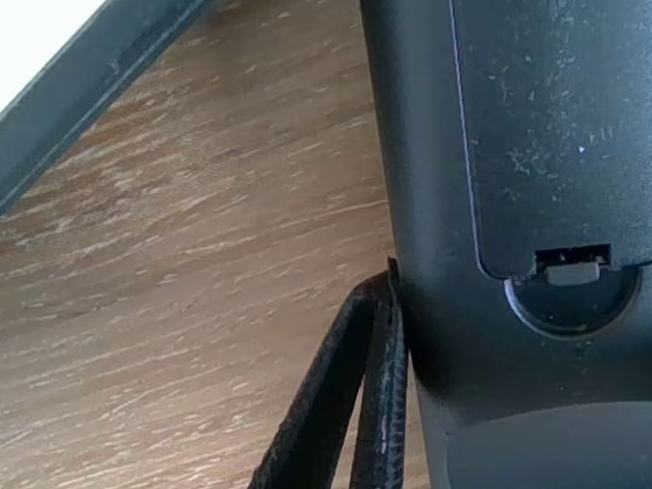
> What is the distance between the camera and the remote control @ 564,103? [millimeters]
93
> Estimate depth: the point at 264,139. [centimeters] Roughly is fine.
12
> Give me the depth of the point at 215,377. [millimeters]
139
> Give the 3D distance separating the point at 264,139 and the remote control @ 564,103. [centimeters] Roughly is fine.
5
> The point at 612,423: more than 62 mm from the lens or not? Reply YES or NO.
YES
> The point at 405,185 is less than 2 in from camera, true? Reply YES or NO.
NO
